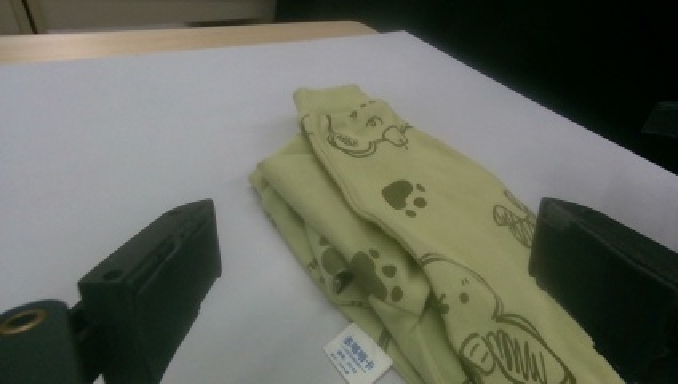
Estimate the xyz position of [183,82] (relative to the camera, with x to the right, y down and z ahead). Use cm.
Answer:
(-13.2, -9.3, 29.2)

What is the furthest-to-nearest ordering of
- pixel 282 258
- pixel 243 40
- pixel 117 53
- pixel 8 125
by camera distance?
pixel 243 40, pixel 117 53, pixel 8 125, pixel 282 258

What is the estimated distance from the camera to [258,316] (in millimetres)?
164

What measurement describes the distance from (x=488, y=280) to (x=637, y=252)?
0.392 feet

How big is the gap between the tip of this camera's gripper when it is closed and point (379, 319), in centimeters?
8.0

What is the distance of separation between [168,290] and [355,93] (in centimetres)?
22.0

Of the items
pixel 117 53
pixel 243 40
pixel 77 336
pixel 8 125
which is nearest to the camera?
pixel 77 336

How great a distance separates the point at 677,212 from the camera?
0.33 metres

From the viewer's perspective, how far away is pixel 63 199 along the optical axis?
0.18m

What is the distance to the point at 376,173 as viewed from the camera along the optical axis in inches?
8.42

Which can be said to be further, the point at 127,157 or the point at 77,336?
the point at 127,157

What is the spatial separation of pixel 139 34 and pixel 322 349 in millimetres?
408

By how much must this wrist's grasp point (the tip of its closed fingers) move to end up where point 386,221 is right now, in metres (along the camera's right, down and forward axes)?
(0.015, 0.008, 0.068)

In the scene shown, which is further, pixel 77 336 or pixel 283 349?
pixel 283 349

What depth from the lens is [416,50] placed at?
0.50 m

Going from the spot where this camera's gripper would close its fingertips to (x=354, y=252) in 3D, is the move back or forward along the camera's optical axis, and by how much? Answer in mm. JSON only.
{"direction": "forward", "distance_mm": 54}

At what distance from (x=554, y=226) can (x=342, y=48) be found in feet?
1.34

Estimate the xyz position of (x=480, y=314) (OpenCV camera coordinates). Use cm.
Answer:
(6.5, 5.6, 15.9)

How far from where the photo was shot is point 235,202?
0.694 ft

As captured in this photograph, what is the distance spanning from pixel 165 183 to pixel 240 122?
3.33 inches

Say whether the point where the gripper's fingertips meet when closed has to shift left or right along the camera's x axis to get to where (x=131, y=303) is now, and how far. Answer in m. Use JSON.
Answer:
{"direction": "left", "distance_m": 0.044}

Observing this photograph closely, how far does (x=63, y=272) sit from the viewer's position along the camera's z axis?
0.16 metres

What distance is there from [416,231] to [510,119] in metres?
0.29

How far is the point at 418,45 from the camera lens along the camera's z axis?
518 millimetres

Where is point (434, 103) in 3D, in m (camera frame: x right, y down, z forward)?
(0.106, -0.099, 0.386)

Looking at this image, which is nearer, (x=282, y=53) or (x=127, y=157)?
(x=127, y=157)

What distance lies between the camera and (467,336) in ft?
0.51
